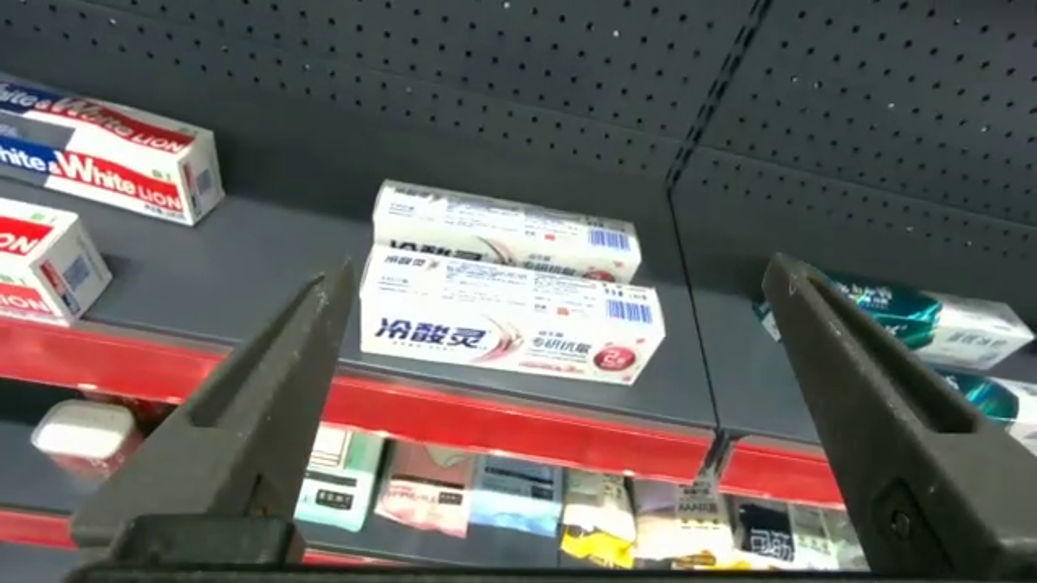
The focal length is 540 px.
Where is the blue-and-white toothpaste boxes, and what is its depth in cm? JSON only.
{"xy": [96, 164], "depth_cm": 36.6}
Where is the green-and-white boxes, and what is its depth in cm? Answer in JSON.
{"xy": [956, 323], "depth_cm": 43.3}
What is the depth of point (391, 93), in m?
0.526
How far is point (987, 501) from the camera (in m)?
0.068
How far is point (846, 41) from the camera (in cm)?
48.0
